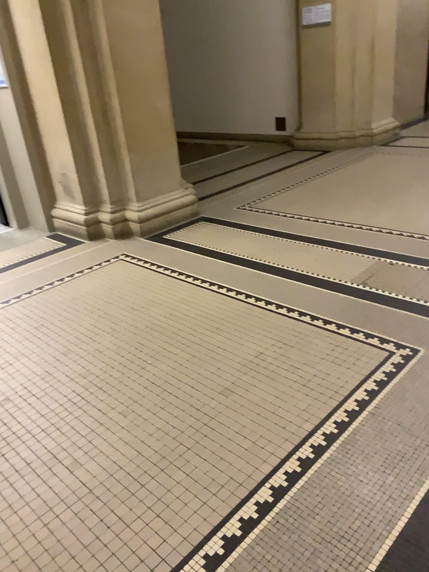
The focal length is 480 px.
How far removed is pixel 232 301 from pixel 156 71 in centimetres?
222

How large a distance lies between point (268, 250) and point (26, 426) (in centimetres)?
213

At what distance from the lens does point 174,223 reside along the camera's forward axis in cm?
430

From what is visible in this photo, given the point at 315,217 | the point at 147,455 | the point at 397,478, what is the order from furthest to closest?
1. the point at 315,217
2. the point at 147,455
3. the point at 397,478

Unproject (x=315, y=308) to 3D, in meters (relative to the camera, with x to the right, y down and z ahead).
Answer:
(0.57, 0.16, 2.69)

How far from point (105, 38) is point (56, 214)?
1.55 metres

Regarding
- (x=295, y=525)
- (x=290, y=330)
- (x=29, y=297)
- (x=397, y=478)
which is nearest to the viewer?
(x=295, y=525)

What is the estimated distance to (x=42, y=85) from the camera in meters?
3.98

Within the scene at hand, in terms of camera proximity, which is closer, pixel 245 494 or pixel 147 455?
pixel 245 494

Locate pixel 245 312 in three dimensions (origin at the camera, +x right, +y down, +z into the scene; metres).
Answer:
(0.18, 0.19, 2.71)

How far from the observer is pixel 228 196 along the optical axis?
4855mm

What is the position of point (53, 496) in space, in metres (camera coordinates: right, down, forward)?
(-0.56, 0.76, 1.66)

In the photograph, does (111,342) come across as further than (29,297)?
No

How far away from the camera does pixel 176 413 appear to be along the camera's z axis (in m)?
2.00

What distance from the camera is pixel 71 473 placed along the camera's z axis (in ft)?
5.73

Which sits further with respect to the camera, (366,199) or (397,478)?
(366,199)

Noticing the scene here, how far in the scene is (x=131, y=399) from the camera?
2.11m

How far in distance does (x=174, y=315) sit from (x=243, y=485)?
1292mm

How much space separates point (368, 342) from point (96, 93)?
2928 mm

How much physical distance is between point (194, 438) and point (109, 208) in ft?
9.13

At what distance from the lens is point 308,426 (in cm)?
185

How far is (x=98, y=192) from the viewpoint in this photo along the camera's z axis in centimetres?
416

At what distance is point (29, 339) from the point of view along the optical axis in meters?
2.69
